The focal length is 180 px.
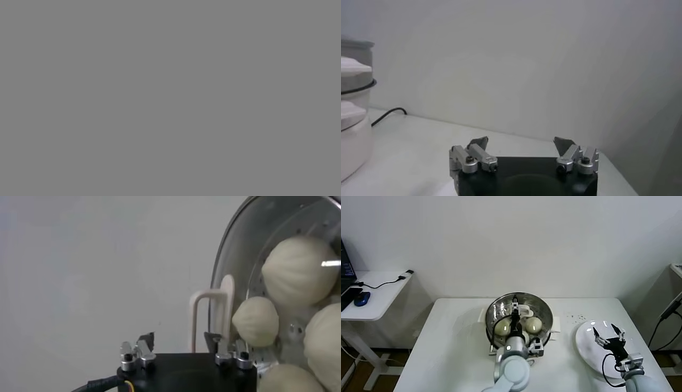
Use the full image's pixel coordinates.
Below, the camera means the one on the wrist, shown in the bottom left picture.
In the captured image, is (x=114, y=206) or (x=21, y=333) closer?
(x=114, y=206)

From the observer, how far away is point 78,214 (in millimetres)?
488

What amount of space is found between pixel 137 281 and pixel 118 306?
0.312 feet

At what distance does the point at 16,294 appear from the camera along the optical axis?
510 millimetres

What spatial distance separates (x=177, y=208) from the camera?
0.493 metres

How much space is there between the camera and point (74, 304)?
517 millimetres

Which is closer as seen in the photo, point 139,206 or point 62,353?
point 139,206

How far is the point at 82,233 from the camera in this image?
1.626ft

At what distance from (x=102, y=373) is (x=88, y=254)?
1.199ft

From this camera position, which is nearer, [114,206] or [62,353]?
[114,206]

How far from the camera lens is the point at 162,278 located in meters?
0.513

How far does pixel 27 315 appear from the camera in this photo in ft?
1.693

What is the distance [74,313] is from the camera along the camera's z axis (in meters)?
0.519

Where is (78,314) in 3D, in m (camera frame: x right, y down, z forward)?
(-0.281, 0.055, 0.519)

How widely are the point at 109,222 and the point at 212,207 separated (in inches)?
11.73

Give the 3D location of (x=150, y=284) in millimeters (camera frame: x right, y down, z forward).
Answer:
(-62, -34, 513)

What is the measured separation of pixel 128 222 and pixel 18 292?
384 millimetres
